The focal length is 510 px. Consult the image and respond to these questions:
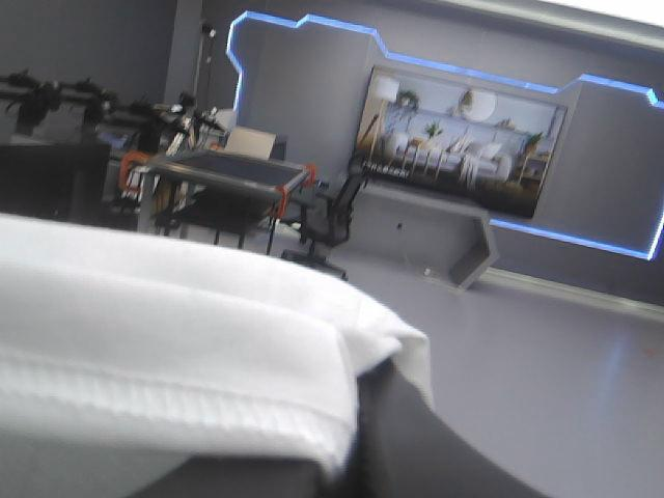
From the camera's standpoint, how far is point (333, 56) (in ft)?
11.081

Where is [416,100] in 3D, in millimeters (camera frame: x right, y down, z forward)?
(560, -815, 3352)

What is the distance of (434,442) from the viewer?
0.073 m

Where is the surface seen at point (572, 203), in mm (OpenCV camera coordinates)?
(1579, -138, 3376)

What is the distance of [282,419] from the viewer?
7.9cm

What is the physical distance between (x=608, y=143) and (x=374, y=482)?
3676 mm

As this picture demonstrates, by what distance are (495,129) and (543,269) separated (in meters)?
1.036

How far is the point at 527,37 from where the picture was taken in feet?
10.370

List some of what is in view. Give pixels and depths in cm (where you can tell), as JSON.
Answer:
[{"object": "blue light strip", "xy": [236, 62], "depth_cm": 353.8}, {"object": "dark table", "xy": [223, 171]}, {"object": "office chair", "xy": [327, 223]}, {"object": "pale grey floor", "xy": [581, 364]}]

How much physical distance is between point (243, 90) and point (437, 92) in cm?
131.7

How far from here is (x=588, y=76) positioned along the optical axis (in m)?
3.159

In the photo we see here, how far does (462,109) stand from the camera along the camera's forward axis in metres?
3.322

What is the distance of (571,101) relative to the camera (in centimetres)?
320.1

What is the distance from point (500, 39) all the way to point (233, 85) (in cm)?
177.5

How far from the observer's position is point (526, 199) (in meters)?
3.388
